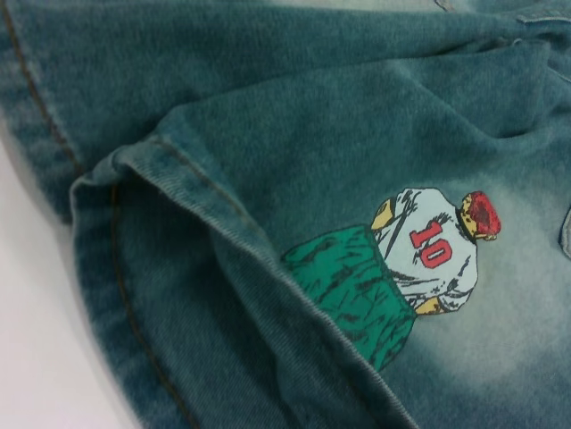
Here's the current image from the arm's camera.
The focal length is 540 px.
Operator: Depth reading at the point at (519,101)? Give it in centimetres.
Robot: 27.6 cm
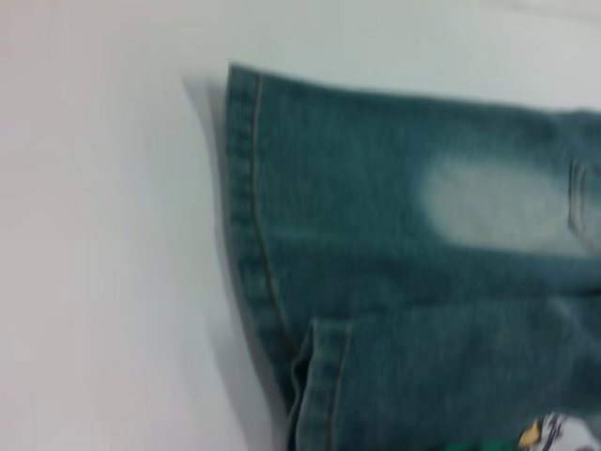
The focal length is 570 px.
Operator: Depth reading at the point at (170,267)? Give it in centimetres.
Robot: 24.5 cm
